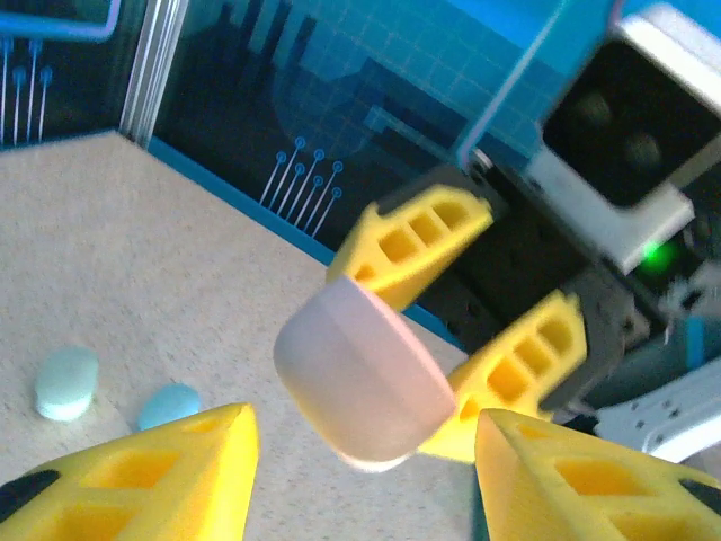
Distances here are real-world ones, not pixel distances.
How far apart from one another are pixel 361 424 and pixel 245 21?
2.364ft

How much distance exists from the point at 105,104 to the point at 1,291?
40.6cm

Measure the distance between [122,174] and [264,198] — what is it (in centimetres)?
22.4

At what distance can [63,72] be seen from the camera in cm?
59.0

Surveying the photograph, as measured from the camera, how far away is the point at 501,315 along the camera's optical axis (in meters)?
0.176

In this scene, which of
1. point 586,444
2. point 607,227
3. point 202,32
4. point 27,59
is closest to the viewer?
point 586,444

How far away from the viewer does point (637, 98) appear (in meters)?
0.114

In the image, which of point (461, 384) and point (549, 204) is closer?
point (461, 384)

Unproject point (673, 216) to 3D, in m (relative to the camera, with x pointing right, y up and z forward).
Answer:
(0.095, 0.016, 0.132)

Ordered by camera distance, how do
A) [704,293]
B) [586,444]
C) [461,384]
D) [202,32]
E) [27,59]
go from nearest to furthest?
[586,444] → [461,384] → [704,293] → [27,59] → [202,32]

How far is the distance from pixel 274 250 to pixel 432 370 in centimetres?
60.8

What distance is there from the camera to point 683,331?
659mm

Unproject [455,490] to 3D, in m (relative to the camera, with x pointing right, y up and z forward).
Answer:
(0.105, -0.244, 0.481)

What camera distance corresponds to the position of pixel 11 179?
51.8 cm

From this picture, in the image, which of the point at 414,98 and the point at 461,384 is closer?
the point at 461,384

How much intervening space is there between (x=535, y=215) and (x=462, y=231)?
0.035 metres

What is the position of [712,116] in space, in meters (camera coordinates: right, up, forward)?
(0.084, 0.037, 0.104)

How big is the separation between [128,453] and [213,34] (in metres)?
0.747

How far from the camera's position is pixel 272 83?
68.2 cm

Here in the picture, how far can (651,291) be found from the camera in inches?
9.20

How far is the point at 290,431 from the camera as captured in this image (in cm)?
43.9

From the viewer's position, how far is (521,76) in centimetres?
58.9

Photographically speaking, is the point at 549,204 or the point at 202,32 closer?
the point at 549,204
